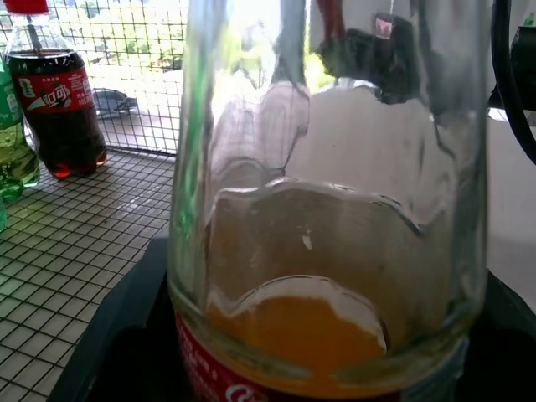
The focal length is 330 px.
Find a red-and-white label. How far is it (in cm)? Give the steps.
Position in the image: (65, 91)
Edges: (51, 75), (55, 112)
Span in the image = sqrt((55 - 51)^2 + (112 - 75)^2) = 37 px
Physical span: about 3.1 cm
Depth = focal length * physical span / span in the image = 330 * 3.1 / 37 = 27.6 cm
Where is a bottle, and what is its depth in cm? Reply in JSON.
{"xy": [47, 70], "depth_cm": 27.6}
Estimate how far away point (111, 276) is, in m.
0.220
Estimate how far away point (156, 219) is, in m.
0.274
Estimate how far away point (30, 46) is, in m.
0.274
